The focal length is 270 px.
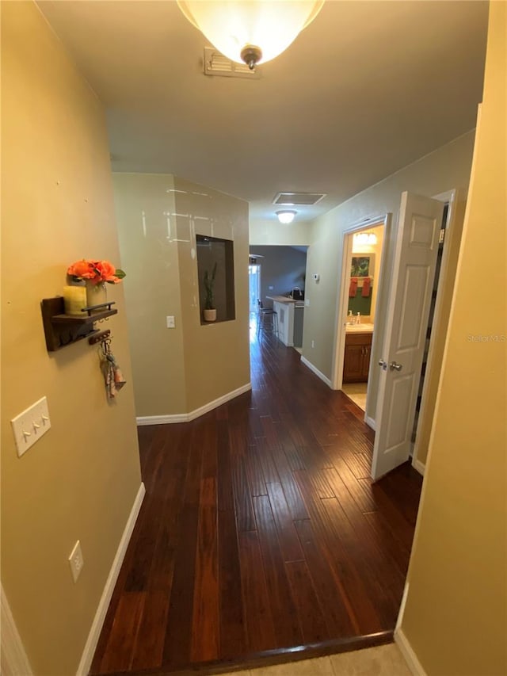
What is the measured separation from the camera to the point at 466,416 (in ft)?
2.99

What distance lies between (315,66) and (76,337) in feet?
5.22

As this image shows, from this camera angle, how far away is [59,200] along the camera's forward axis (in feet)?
3.46

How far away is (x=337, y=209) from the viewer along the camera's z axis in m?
3.74

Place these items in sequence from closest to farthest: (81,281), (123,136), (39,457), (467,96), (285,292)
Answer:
(39,457) < (81,281) < (467,96) < (123,136) < (285,292)

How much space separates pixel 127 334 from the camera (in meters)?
1.79

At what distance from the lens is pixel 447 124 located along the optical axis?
168cm

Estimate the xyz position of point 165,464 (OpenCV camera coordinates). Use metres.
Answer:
(-0.78, 1.12, 2.38)

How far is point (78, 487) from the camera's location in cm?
112

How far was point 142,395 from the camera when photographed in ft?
9.61

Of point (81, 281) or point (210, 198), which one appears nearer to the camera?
point (81, 281)

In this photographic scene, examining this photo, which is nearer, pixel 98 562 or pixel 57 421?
pixel 57 421

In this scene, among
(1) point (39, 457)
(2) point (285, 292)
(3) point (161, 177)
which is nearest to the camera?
(1) point (39, 457)

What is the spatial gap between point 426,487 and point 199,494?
1588 mm

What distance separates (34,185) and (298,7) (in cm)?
95

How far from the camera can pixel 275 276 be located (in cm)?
962

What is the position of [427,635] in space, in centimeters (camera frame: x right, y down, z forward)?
(70, 120, 109)

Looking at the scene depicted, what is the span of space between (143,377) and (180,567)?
178 cm

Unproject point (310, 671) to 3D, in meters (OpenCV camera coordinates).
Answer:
(0.24, 1.41, 1.14)

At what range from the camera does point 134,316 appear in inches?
108

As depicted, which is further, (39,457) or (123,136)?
(123,136)

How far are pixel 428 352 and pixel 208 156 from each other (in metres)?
2.38

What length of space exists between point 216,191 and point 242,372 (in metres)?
2.30
